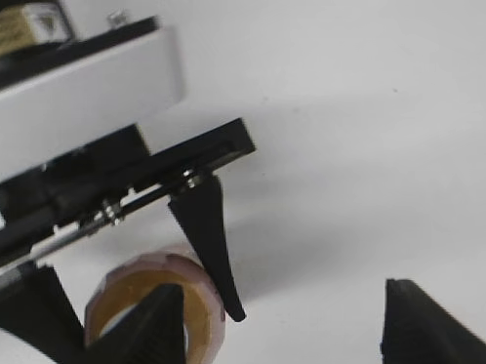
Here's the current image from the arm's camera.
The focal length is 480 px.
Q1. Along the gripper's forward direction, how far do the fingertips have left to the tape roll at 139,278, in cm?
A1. 8.6

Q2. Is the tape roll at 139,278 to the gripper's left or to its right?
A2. left

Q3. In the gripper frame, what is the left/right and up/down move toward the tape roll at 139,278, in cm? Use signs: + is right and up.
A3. -6.5, -4.1

